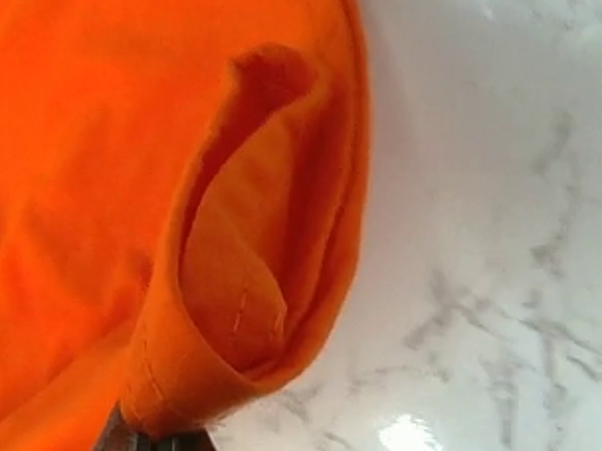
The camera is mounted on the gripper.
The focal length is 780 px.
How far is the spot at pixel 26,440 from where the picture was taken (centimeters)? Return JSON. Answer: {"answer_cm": 28.1}
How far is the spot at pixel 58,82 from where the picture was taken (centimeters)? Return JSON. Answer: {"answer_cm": 28.7}
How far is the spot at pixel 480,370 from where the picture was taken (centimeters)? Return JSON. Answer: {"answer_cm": 22.8}
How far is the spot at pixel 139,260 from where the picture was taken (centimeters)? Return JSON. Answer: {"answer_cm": 27.2}
